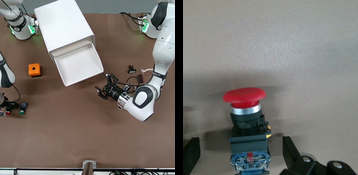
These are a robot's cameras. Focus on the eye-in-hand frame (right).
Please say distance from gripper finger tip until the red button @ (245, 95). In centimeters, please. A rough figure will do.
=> 7
